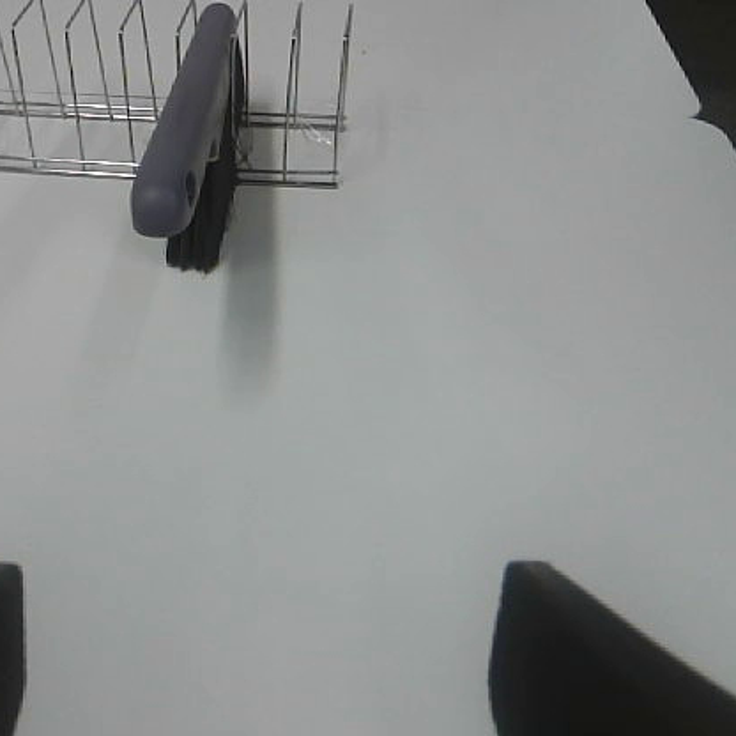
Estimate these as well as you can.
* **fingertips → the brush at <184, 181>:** 32 cm
